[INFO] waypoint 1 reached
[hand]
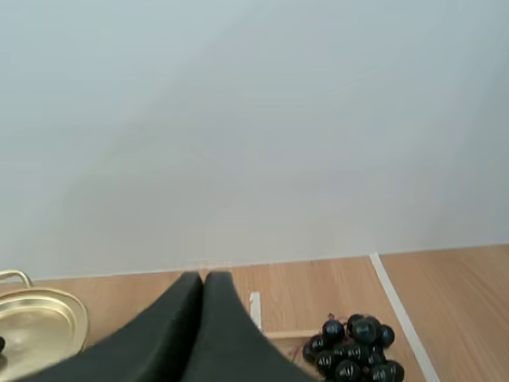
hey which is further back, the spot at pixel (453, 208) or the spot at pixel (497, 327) the spot at pixel (453, 208)
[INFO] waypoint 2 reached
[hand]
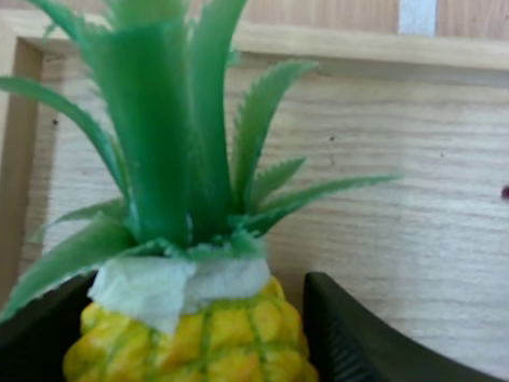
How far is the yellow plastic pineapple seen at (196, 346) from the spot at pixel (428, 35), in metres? 0.139 m
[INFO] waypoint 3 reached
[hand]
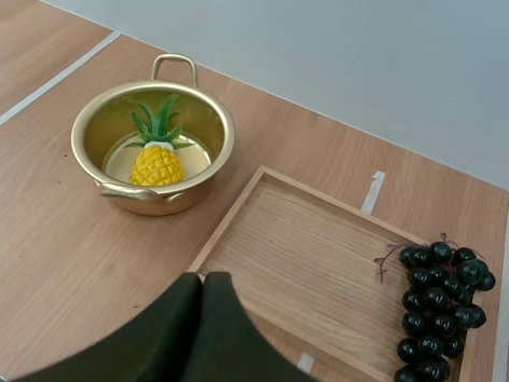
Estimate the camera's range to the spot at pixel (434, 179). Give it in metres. 0.535 m
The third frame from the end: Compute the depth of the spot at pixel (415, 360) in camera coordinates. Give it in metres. 0.420 m
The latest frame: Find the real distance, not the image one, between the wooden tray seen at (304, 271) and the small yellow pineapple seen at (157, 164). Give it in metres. 0.185 m
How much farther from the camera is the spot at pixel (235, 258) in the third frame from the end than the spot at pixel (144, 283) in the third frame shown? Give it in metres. 0.170 m
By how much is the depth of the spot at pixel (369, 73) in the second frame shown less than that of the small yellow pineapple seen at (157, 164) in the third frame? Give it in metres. 0.286 m
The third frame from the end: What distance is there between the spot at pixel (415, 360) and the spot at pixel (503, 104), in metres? 0.308 m
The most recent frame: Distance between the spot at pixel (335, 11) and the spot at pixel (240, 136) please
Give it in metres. 0.189 m
